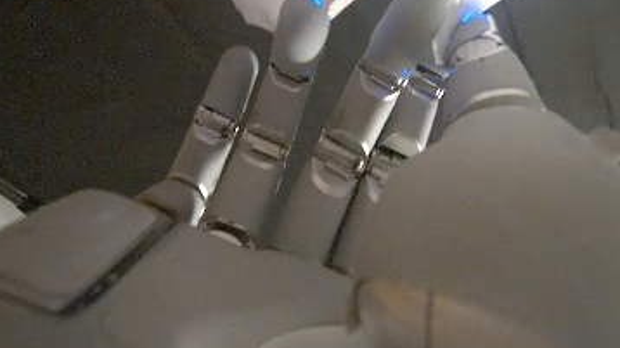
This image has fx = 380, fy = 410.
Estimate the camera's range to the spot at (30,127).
Roughly 566 mm.
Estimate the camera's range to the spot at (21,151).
Roughly 586 mm.
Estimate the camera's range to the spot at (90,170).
Roughly 612 mm.
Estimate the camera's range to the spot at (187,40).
Roughly 506 mm.
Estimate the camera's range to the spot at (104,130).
Roughly 573 mm.
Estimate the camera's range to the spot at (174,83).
Roughly 538 mm.
